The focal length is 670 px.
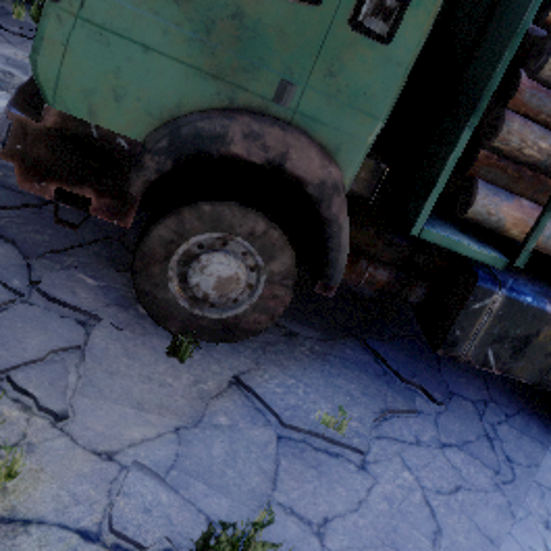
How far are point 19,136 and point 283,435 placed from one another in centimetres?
273

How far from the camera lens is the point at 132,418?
4513 millimetres

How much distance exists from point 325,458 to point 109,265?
260cm

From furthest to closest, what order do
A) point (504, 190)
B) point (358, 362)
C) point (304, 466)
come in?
point (358, 362)
point (504, 190)
point (304, 466)

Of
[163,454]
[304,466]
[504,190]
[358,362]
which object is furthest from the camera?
[358,362]

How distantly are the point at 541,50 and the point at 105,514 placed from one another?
4155 millimetres

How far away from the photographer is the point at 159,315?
547cm

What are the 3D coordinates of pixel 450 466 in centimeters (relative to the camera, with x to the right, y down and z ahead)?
(147, 159, 539)

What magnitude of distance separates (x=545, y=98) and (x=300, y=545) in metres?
3.57

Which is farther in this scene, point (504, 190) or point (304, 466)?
point (504, 190)

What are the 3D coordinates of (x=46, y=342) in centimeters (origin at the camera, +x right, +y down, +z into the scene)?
(-150, 45, 483)

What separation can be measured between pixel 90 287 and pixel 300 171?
196 centimetres

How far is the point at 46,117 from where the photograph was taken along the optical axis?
4670 millimetres

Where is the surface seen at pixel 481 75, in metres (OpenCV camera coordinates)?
(1.54, -1.48, 4.73)

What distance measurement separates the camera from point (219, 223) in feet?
16.9

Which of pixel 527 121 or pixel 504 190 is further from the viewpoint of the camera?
pixel 504 190

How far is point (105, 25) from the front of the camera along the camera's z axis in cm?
442

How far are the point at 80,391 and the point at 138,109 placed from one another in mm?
1904

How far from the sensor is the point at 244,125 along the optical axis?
15.4ft

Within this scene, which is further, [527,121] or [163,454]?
[527,121]

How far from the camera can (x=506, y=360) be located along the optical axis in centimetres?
563

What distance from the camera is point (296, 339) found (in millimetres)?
6293

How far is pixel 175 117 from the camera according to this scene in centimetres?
470
